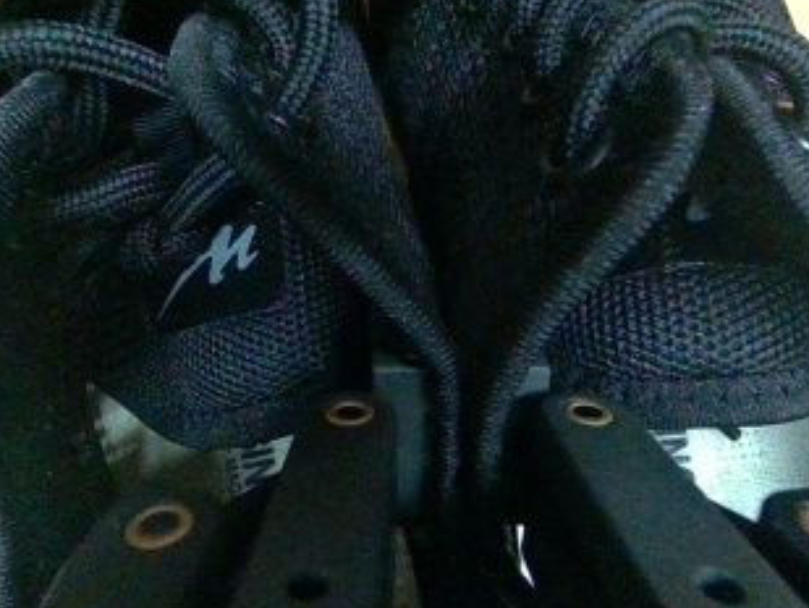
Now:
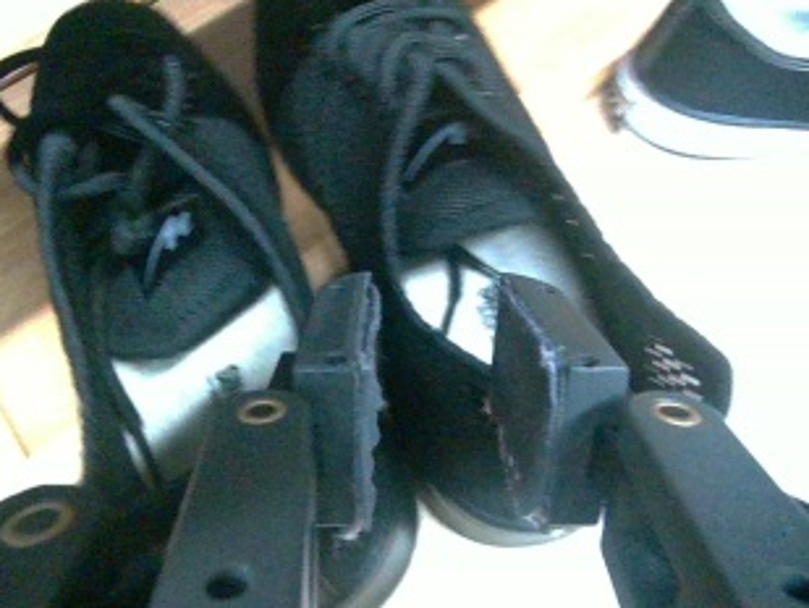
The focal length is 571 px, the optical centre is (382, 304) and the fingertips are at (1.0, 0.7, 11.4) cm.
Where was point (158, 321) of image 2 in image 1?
[169, 383]
